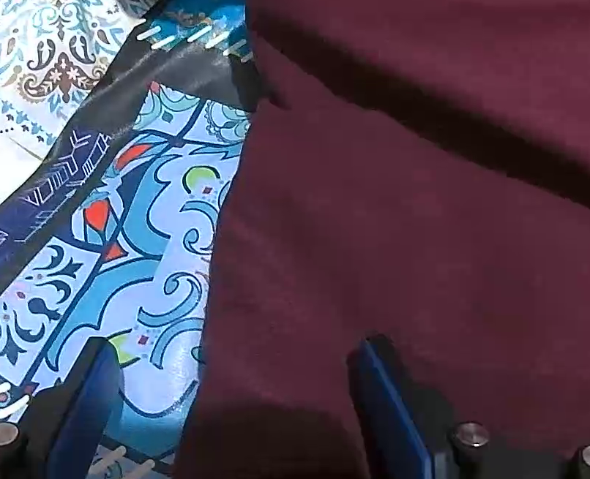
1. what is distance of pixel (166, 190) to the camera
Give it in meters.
Around 0.171m.
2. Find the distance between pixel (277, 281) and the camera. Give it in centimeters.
Around 13.5cm.
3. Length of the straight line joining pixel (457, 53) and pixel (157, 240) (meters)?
I'd say 0.130m.
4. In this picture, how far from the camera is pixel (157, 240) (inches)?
It's about 6.3in away.
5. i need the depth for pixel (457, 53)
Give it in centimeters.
Somewhere near 14.6cm.
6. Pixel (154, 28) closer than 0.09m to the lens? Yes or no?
no
